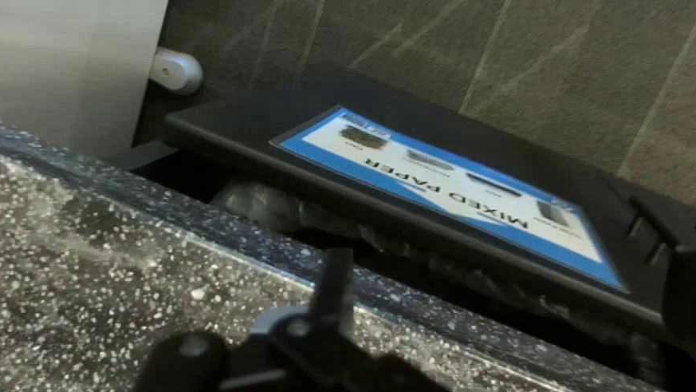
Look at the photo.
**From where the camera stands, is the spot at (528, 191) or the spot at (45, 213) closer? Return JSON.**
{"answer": "spot at (45, 213)"}

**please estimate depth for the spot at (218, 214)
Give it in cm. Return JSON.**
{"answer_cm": 27}

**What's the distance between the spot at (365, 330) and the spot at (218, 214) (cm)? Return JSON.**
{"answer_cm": 8}

